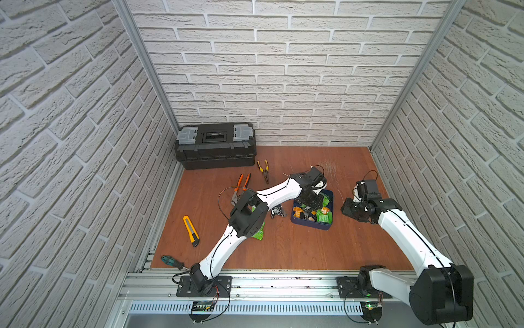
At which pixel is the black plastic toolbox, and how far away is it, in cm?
(226, 144), 100.2 cm
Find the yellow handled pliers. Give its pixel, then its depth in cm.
(262, 169), 110.8 cm
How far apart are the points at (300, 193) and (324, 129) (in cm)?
60.2
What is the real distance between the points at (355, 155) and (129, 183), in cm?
116.0
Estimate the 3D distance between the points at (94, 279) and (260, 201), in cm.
59.0
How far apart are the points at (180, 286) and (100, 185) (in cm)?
45.8
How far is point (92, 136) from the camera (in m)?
0.603
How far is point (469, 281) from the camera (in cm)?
39.9
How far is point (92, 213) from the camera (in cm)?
61.3
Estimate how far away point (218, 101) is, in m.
1.033
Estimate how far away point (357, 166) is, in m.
1.141
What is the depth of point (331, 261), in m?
0.826
